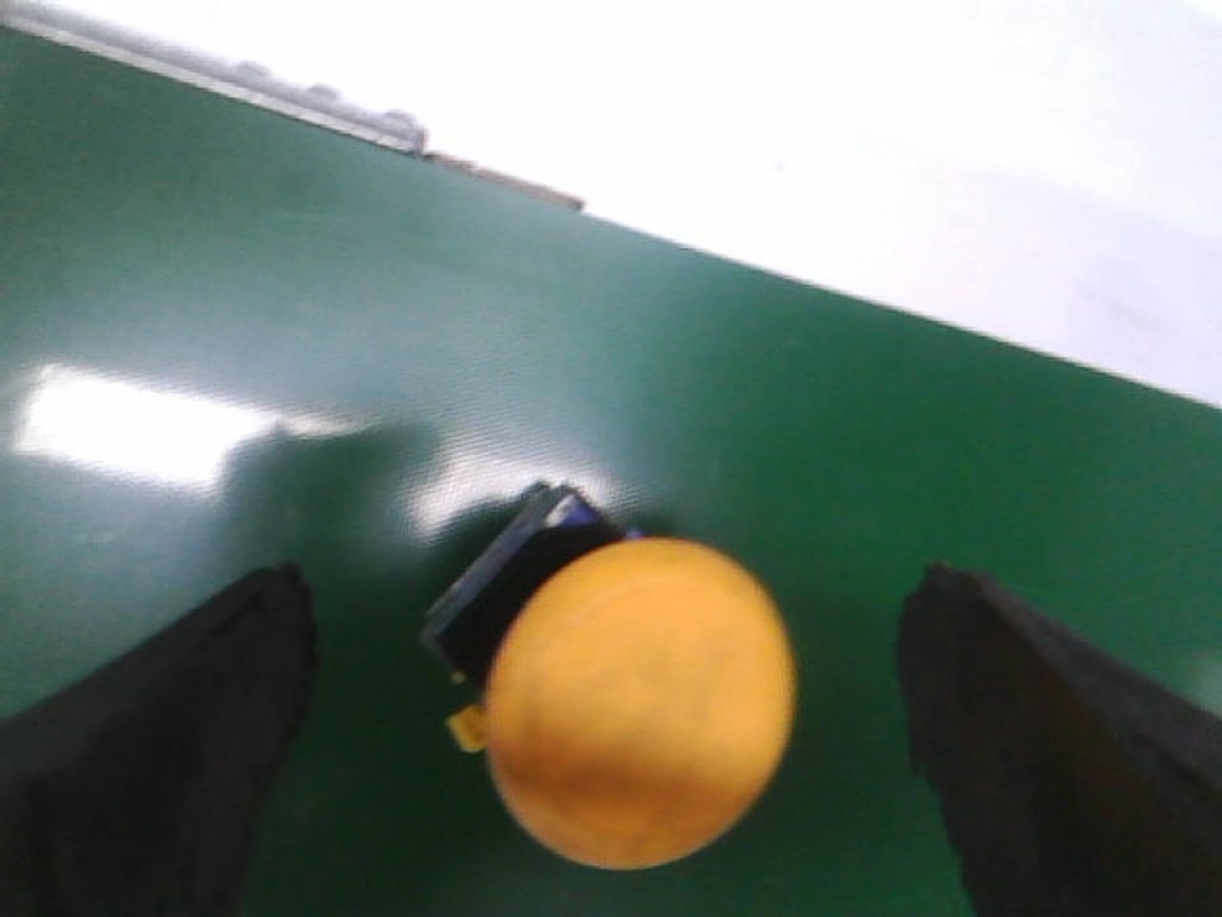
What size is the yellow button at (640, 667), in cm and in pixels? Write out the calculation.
Real size: about 4.2 cm
Edge pixels: (640, 539), (640, 866)
Apparent size = 866 - 539 = 327 px
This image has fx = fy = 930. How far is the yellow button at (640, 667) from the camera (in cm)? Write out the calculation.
Distance from the camera = focal length * real size / apparent size = 930 * 4.2 / 327 = 11.9 cm
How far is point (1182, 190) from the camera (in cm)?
28.4
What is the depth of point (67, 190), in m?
0.164
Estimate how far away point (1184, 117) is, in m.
0.290
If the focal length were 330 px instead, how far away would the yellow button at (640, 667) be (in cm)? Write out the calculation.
Distance from the camera = focal length * real size / apparent size = 330 * 4.2 / 327 = 4.2 cm
